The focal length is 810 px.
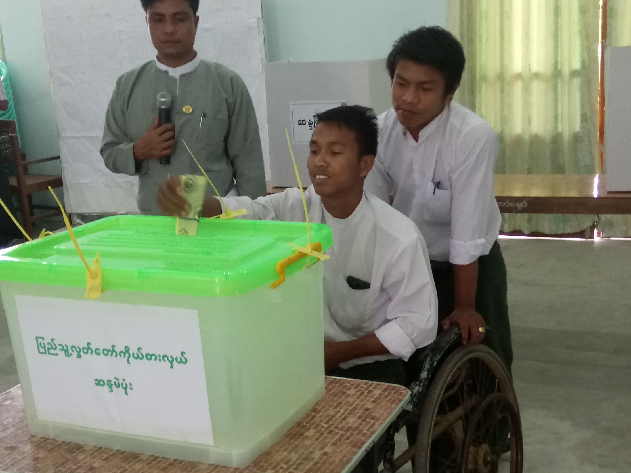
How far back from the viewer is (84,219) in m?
5.64

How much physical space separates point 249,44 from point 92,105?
123 centimetres

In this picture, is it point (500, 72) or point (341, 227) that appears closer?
point (341, 227)

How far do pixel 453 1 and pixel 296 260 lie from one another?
382 cm

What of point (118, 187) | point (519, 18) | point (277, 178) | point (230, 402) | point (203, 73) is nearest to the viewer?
point (230, 402)

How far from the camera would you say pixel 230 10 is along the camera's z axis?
16.1 ft

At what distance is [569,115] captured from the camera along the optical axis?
4.52m

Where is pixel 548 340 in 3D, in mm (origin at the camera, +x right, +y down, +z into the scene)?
(930, 414, 3214)

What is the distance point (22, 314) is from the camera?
1.10 m

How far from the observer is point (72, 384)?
3.62 ft

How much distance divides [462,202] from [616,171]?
1.08 m

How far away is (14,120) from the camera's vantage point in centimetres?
564

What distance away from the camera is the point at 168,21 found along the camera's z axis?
7.11 ft

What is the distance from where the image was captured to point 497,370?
5.66ft

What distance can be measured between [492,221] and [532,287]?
81.7 inches

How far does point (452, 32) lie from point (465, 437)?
138 inches

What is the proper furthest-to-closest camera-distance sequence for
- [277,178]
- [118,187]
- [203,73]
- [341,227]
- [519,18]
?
[118,187], [519,18], [277,178], [203,73], [341,227]

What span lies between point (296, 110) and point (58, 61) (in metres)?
3.09

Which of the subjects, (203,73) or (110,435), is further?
(203,73)

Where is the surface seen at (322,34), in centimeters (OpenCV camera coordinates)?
(5, -124, 504)

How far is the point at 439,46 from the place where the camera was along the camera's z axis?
1825 millimetres

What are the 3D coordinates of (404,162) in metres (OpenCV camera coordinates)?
(0.22, -0.18, 2.01)

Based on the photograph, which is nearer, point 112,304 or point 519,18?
point 112,304
